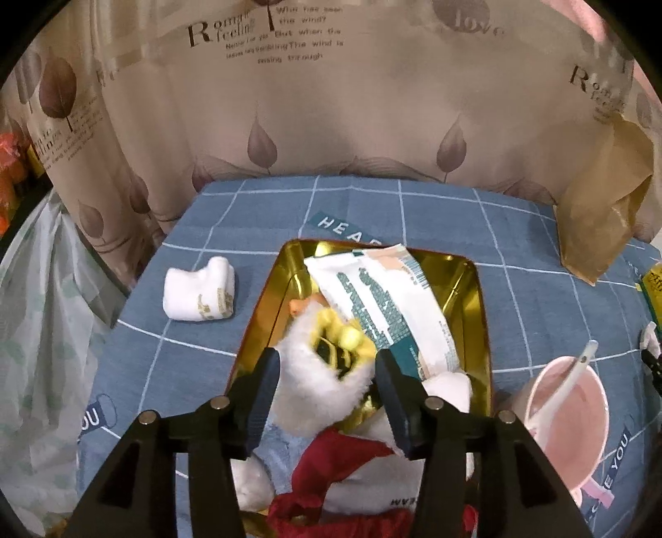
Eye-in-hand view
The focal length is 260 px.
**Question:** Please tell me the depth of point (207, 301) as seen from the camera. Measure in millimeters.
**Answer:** 222 millimeters

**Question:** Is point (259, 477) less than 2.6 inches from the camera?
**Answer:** no

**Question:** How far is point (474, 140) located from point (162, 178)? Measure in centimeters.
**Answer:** 51.8 centimeters

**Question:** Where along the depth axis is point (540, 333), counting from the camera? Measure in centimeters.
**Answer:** 19.2 centimeters

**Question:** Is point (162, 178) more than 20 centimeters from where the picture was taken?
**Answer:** yes

